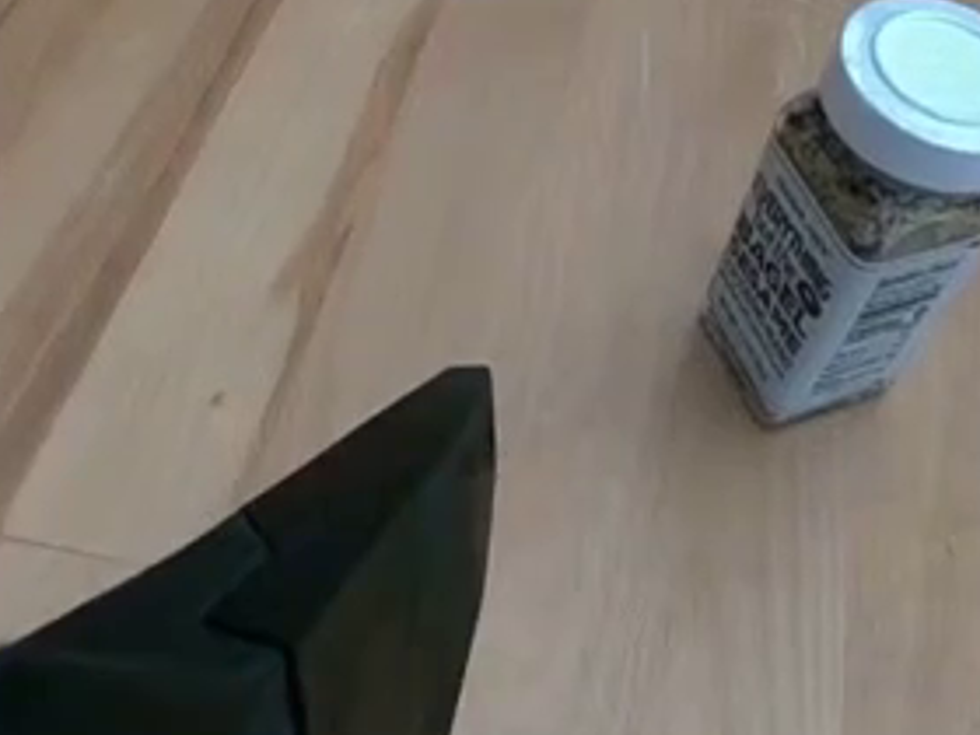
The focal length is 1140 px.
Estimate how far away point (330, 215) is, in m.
0.306
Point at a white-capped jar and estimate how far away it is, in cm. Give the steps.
Position in the image: (880, 201)
Edges: (767, 146), (965, 278)
Apparent size = sqrt((965 - 767)**2 + (278 - 146)**2) = 238 px
True size ~ 5.2 cm
Distance = focal length * true size / apparent size = 1140 * 5.2 / 238 = 24.9 cm
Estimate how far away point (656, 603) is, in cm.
25.6
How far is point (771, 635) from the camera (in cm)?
25.6
